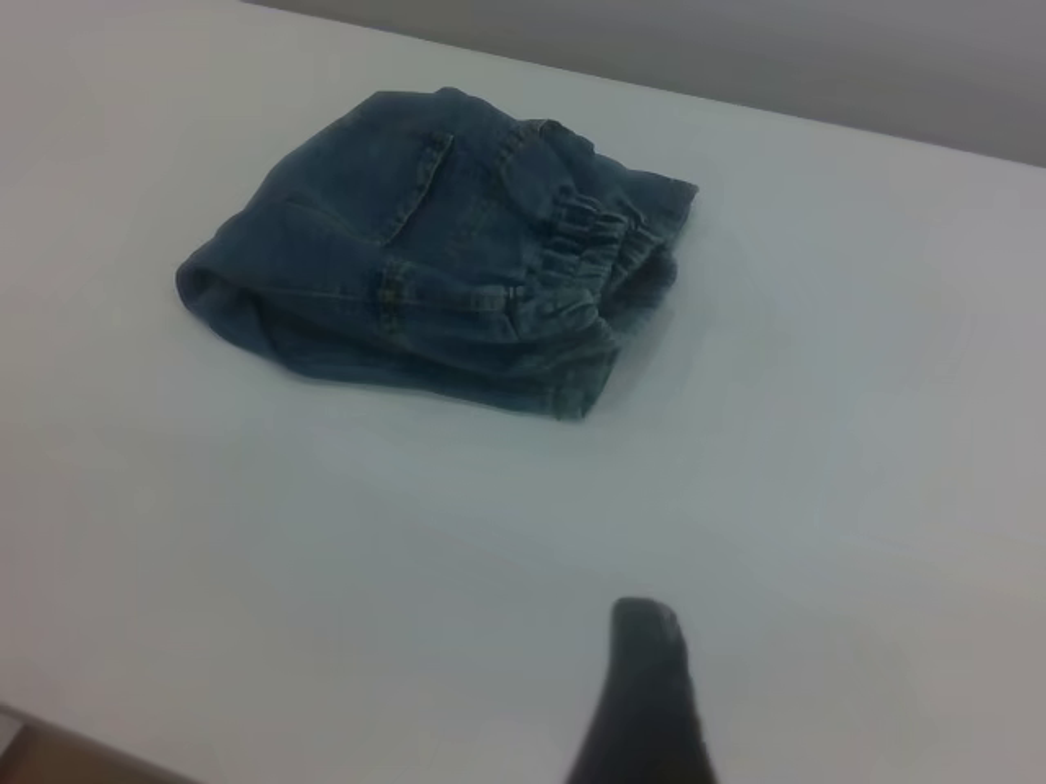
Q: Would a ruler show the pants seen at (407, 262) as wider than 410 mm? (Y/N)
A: N
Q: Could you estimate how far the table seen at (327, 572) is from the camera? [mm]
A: Roughly 503 mm
